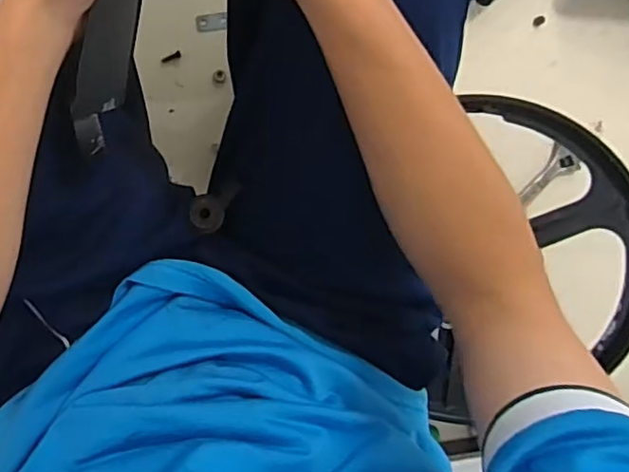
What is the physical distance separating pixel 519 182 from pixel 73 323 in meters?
0.727

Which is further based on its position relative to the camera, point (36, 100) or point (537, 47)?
point (537, 47)

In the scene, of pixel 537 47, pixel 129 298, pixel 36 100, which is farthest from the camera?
pixel 537 47

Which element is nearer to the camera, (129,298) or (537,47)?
(129,298)

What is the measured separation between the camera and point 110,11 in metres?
0.303

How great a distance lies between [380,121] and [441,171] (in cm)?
4.4

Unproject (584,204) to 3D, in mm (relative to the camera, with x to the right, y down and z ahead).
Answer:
(316, -41, 804)

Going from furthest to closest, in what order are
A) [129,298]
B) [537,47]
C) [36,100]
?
1. [537,47]
2. [129,298]
3. [36,100]

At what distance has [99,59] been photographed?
0.311m

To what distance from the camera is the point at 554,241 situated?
814 mm

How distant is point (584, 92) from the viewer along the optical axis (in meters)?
0.978

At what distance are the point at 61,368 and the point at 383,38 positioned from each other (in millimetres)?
302

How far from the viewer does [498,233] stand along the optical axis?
1.163ft

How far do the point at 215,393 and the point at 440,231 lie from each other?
17.4 cm

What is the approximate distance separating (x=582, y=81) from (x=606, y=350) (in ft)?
1.338

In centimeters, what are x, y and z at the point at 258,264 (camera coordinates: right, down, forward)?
(-4.9, 2.2, 48.5)

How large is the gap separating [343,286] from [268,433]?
0.458ft

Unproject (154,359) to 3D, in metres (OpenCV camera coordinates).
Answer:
(-0.115, 0.086, 0.416)

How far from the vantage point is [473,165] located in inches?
13.75

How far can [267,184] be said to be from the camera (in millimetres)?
473

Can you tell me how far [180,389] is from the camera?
0.393 m

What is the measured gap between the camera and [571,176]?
940mm
